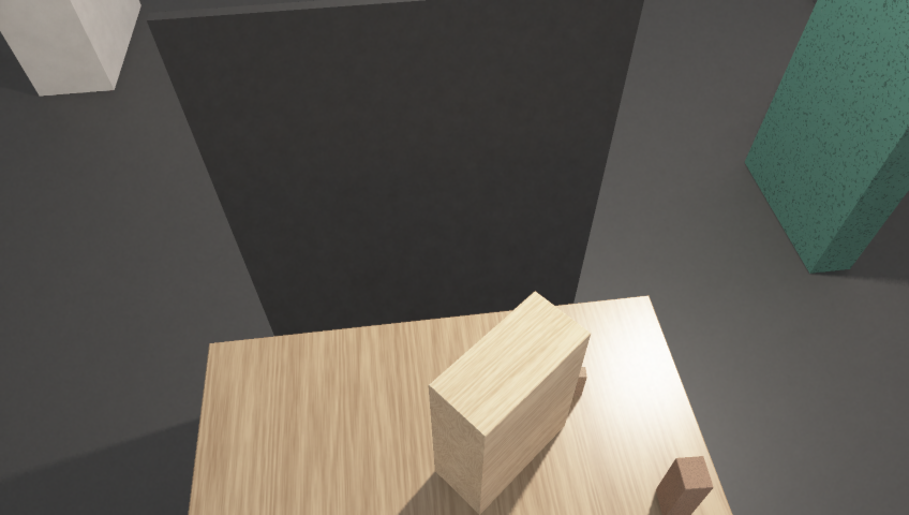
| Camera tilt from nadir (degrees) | 39° |
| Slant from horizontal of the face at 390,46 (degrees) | 90° |
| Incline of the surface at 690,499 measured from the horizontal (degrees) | 90° |
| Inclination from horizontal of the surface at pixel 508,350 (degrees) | 0° |
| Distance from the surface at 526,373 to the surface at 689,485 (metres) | 0.241 metres |
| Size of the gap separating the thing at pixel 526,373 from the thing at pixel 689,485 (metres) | 0.138 metres |
